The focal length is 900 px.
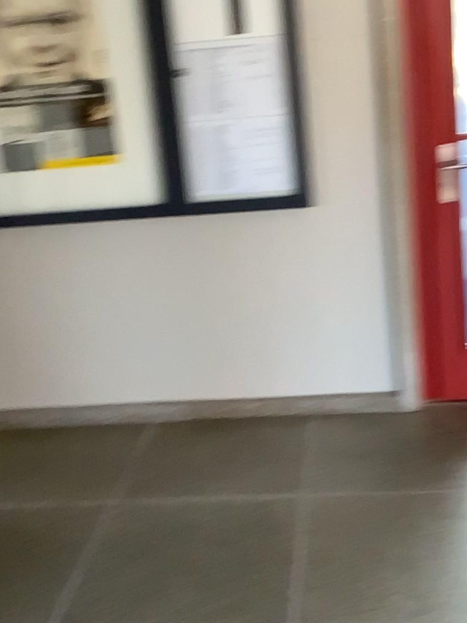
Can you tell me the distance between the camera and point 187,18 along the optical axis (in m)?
3.36

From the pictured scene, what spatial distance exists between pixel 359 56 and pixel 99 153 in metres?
1.11

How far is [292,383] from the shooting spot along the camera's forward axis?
378 cm

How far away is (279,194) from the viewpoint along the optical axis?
355 cm

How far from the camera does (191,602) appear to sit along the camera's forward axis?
2635mm

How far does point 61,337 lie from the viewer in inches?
153

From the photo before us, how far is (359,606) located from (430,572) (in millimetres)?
252

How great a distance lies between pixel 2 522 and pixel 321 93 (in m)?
1.92

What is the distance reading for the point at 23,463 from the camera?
11.7ft

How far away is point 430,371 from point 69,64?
1912 mm

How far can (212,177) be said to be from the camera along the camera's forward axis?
356 centimetres

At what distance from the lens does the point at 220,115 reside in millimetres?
3471

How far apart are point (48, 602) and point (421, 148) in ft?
6.74

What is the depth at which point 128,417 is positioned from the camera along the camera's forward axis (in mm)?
3895

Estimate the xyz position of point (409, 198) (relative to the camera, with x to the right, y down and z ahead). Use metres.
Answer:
(0.69, -0.44, 3.45)

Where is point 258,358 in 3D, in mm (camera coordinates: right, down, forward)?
(106, 194, 3774)

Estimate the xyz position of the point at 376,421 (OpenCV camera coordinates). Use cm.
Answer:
(57, 44, 362)
